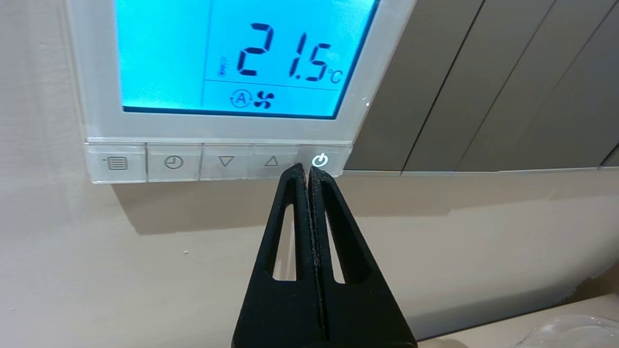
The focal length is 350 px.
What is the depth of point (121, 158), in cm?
10.5
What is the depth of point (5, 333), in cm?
16.9
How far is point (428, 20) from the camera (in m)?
0.111
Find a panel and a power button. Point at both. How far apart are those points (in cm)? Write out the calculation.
Panel: at (96, 71), depth ≈ 8.7 cm
Power button: at (320, 160), depth ≈ 13.1 cm
Difference in the image plane ≈ 6.5 cm
Depth difference = 13.1 - 8.7 = 4.4 cm
Distance = sqrt(difference in the image plane^2 + depth difference^2) = sqrt(6.5^2 + 4.4^2) = 7.8 cm
